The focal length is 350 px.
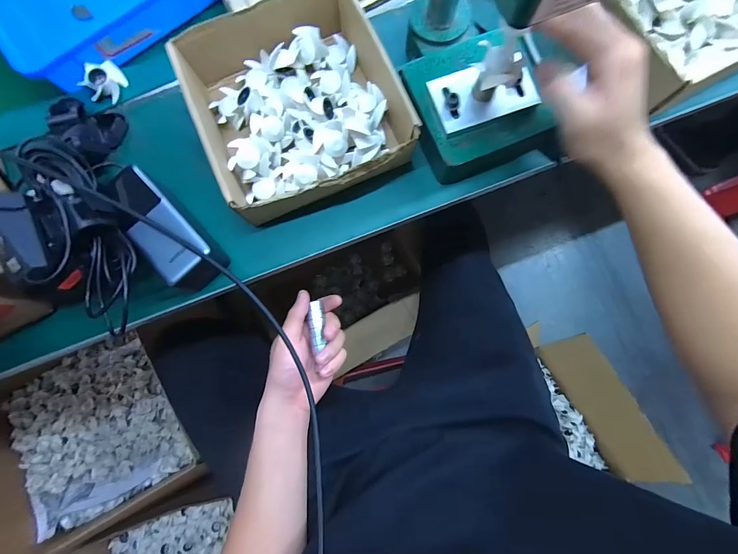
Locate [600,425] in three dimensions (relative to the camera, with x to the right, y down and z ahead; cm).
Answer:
(59.7, 38.2, 89.5)

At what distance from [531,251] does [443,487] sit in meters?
0.909

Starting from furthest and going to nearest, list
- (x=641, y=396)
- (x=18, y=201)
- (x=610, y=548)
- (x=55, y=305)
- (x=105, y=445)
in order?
(x=641, y=396) → (x=105, y=445) → (x=55, y=305) → (x=18, y=201) → (x=610, y=548)

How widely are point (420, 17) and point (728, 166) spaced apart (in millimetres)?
1222

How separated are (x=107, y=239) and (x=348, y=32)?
1.085 ft

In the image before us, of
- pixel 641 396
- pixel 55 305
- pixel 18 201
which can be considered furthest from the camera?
pixel 641 396

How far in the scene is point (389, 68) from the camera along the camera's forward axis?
331mm

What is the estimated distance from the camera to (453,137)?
352mm

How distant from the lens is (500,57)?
30.0cm

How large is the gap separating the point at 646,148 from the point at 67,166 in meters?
0.515

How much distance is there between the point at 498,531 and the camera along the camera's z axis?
0.926 ft

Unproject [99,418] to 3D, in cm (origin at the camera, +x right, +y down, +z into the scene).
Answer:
(-67.5, 35.4, 87.0)

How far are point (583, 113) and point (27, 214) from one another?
45.6 centimetres

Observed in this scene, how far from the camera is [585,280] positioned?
104.9cm

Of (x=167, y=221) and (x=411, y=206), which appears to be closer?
(x=167, y=221)

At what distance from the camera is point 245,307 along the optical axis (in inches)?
37.80

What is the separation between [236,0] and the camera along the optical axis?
0.401 meters

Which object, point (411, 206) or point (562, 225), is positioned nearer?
point (411, 206)

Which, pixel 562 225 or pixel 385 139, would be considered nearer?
pixel 385 139

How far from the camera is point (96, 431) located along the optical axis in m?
0.862

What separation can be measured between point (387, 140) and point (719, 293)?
0.342 metres

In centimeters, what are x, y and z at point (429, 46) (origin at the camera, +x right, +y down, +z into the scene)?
(6.5, -25.0, 37.9)

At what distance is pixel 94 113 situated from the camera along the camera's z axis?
40.2cm
